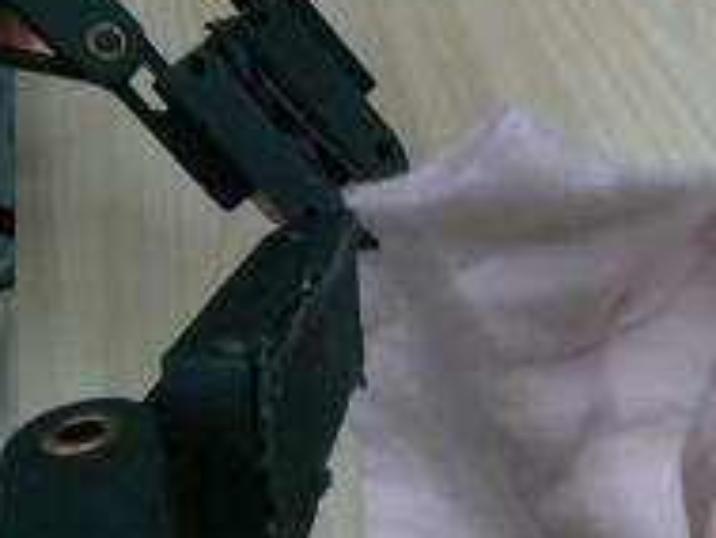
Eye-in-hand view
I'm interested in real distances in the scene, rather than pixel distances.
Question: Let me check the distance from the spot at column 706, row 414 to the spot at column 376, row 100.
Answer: 15.5 cm

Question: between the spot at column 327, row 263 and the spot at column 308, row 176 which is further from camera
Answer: The spot at column 308, row 176

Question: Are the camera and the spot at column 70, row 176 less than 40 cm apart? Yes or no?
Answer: Yes

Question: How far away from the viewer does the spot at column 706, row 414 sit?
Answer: 19.6 cm

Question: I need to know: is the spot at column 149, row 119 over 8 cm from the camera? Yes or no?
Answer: Yes

